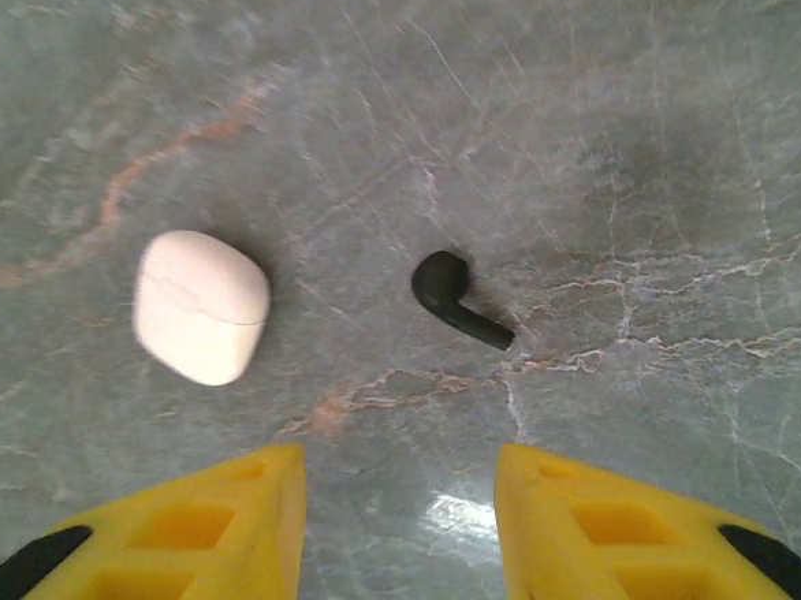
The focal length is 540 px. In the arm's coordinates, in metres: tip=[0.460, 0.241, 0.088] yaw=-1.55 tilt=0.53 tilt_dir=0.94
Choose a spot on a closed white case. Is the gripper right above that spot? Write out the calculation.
Closed white case: pixel (202, 306)
Going straight down, the gripper lands at: (495, 362)
Offset right in the image ≈ -0.086 m
Offset up in the image ≈ 0.013 m
Image right, in the arm's axes = (cos(yaw), sin(yaw)) = (cos(-1.55), sin(-1.55)) = (0.021, -1.000)
Image up, in the arm's axes = (-sin(yaw), cos(yaw)) = (1.000, 0.021)
Move = offset right × image right + offset up × image up = -0.086 × (0.021, -1.000) + 0.013 × (1.000, 0.021) = (0.011, 0.086) m
Target = tip + move = (0.460, 0.241) + (0.011, 0.086) = (0.471, 0.327) m
Length of the move = √(0.011² + 0.086²) = 0.087 m
Lined up (within 0.02 m)? 0.087 ≥ 0.02, so no
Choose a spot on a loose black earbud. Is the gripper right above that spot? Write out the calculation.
Loose black earbud: pixel (440, 283)
Going straight down, the gripper lands at: (495, 362)
Offset right in the image ≈ -0.013 m
Offset up in the image ≈ 0.023 m
Image right, in the arm's axes = (cos(yaw), sin(yaw)) = (cos(-1.55), sin(-1.55)) = (0.021, -1.000)
Image up, in the arm's axes = (-sin(yaw), cos(yaw)) = (1.000, 0.021)
Move = offset right × image right + offset up × image up = -0.013 × (0.021, -1.000) + 0.023 × (1.000, 0.021) = (0.023, 0.013) m
Target = tip + move = (0.460, 0.241) + (0.023, 0.013) = (0.483, 0.254) m
Length of the move = √(0.023² + 0.013²) = 0.026 m
Lined up (within 0.02 m)? 0.026 ≥ 0.02, so no
